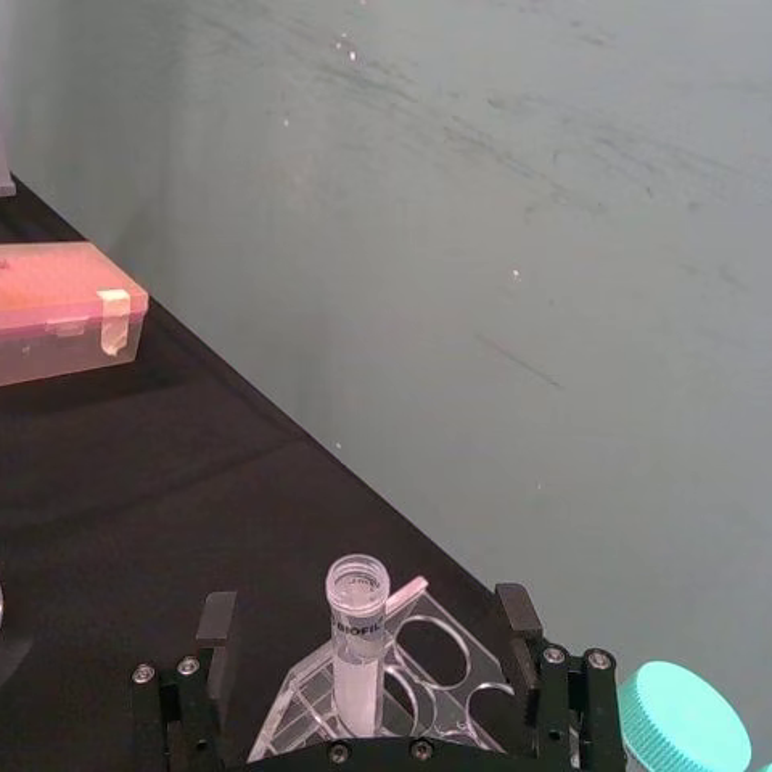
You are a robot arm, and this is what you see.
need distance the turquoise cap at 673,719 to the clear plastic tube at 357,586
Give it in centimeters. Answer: approx. 9.4 centimetres
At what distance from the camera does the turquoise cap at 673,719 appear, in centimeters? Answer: approx. 17.4 centimetres
